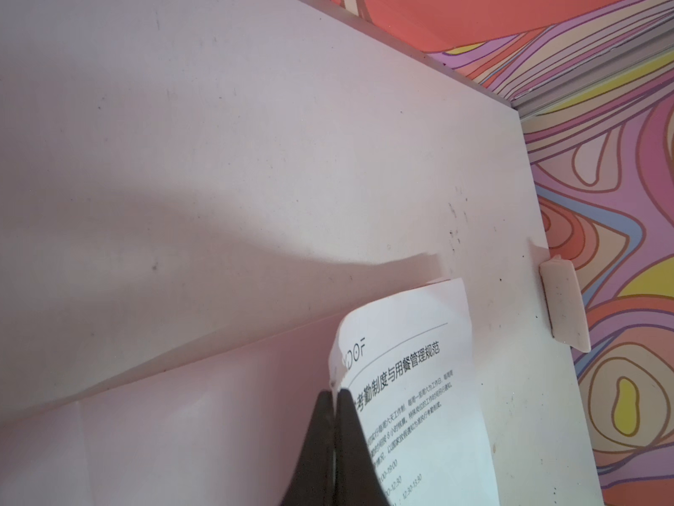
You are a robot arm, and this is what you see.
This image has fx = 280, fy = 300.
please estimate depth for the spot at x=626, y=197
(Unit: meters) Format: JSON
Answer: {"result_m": 0.465}
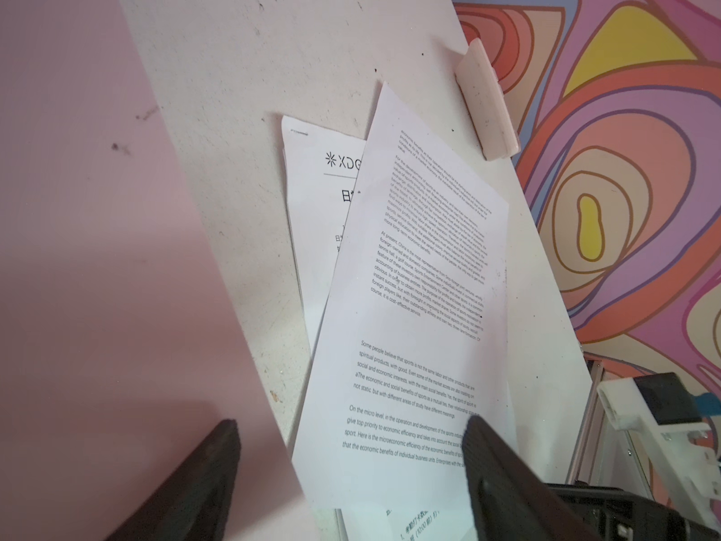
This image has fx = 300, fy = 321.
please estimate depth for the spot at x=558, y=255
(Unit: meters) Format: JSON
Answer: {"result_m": 0.498}
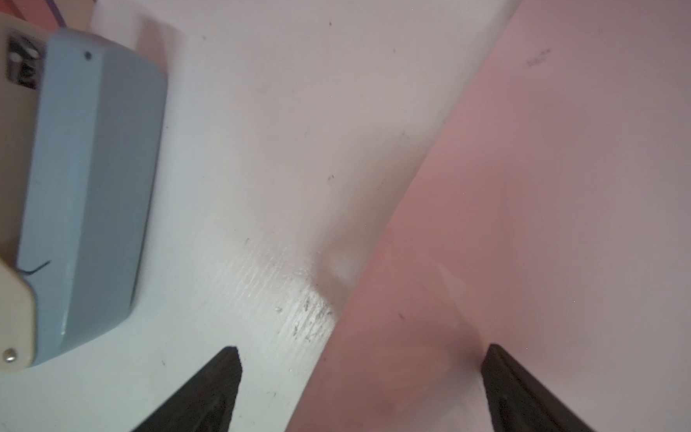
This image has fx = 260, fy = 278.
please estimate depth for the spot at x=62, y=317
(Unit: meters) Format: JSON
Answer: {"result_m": 0.126}
